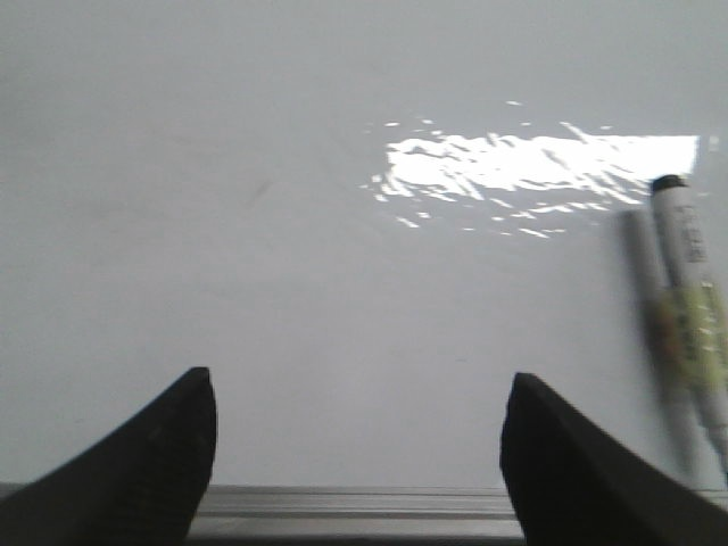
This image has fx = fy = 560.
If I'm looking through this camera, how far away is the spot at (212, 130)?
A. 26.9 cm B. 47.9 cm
A
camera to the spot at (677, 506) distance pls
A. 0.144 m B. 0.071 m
B
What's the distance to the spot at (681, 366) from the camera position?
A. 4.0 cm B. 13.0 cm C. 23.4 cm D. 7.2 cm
C
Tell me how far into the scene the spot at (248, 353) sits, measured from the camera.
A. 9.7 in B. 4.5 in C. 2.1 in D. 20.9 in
A
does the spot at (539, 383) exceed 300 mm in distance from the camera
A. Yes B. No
B
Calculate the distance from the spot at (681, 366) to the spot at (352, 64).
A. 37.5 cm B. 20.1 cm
B
